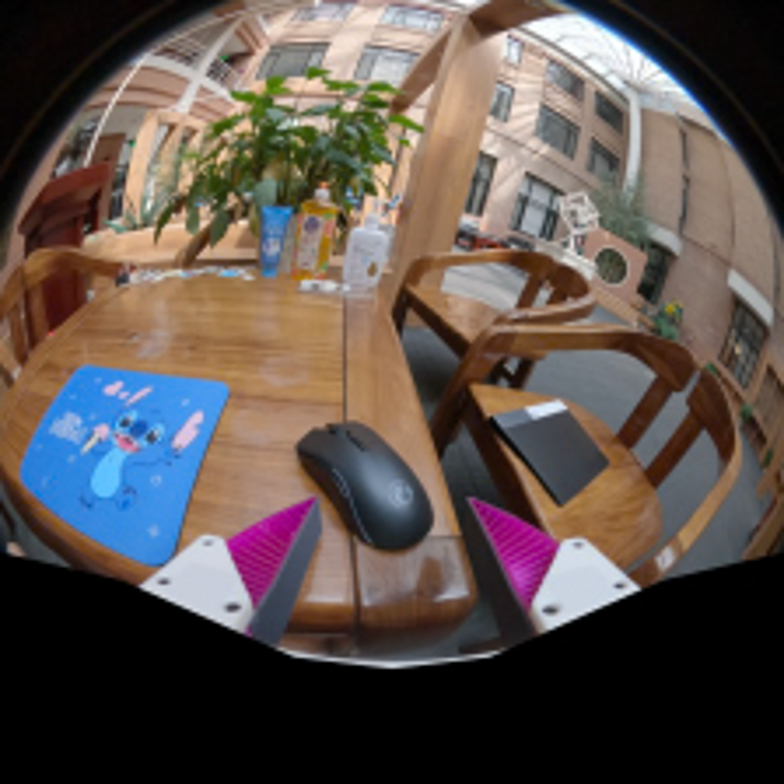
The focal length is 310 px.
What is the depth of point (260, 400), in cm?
29.1
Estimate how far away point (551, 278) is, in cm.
119.4
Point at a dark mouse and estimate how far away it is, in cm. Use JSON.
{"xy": [379, 498], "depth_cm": 19.6}
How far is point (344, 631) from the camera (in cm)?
15.7
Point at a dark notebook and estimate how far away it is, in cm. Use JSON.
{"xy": [551, 442], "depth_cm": 59.5}
